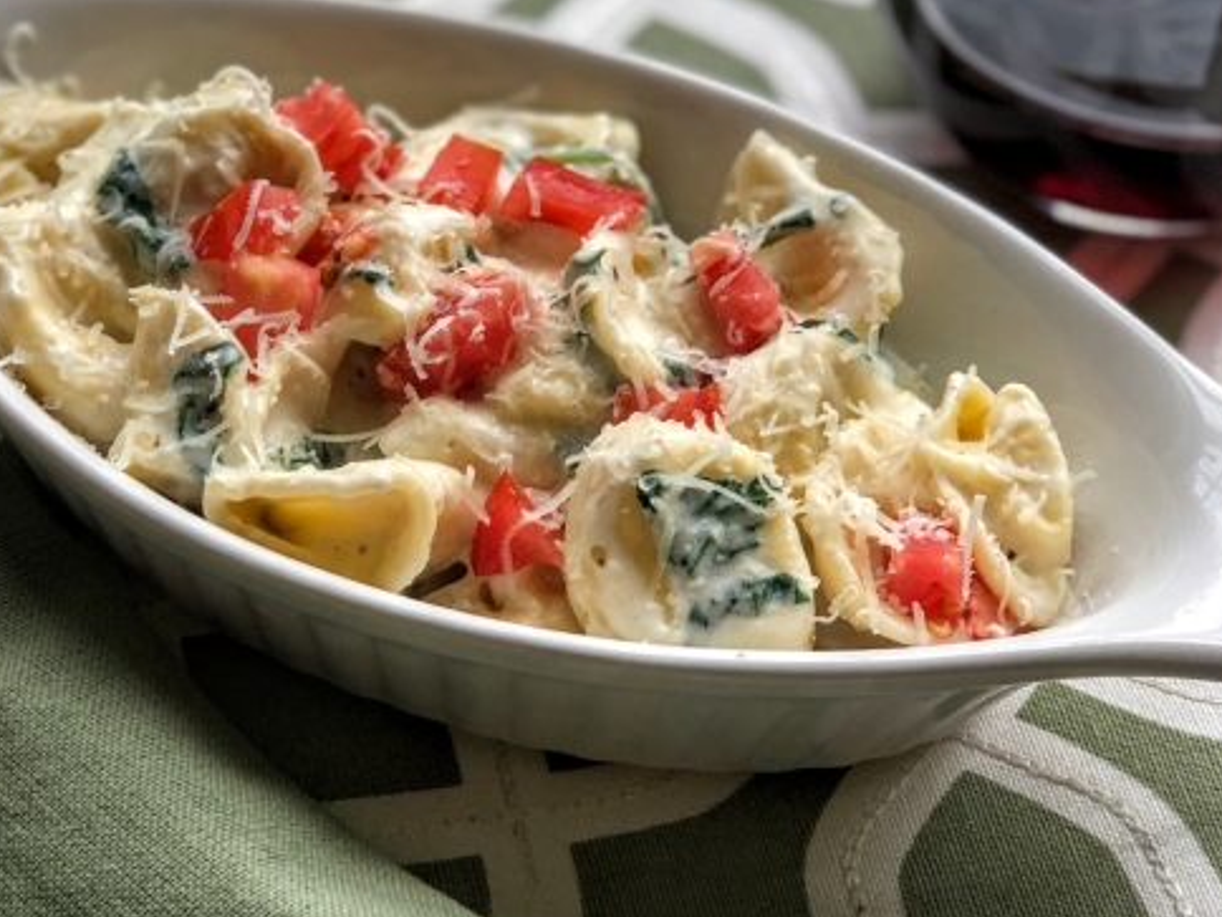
Q1. The diced tomato at [460, 337] — how long is it? Tell me briefly.
A1. The longest visible dimension of the diced tomato at [460, 337] is 2.5 cm.

Q2. What is the depth value of the diced tomato at [460, 337]? Tell me briefly.
A2. The distance from the camera to the diced tomato at [460, 337] is 42.7 cm.

